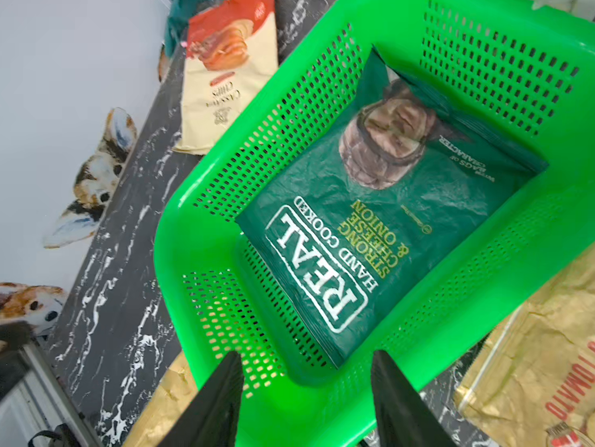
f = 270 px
If something struck the dark green bag near (x=408, y=173) on its right as seen in the photo, would the dark green bag near (x=408, y=173) move toward the edge or the middle of the frame?
the middle
If the camera pans left, does the dark green bag near (x=408, y=173) leave the frame earlier or later than whatever is at the centre right now?
earlier
